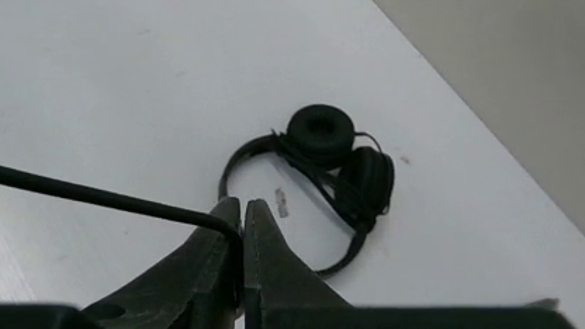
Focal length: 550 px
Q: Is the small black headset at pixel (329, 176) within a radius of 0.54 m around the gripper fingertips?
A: yes
